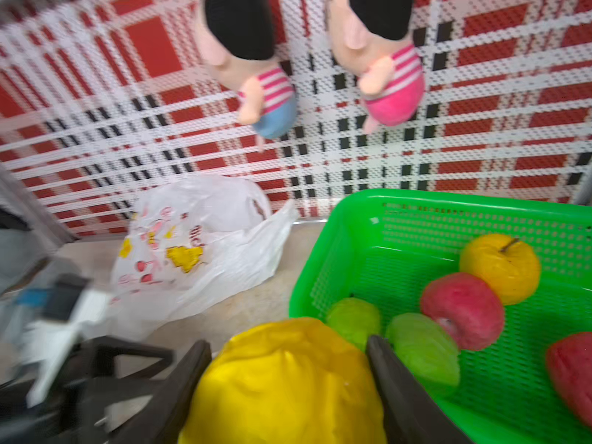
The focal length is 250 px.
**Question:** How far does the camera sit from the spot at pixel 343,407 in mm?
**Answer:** I'd say 70 mm.

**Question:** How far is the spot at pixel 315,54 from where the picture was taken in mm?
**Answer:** The spot at pixel 315,54 sits about 370 mm away.

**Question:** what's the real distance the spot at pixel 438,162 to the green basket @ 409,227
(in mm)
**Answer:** Close to 144 mm.

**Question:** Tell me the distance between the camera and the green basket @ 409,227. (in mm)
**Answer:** 402 mm.

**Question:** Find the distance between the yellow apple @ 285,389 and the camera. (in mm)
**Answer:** 70 mm or so.

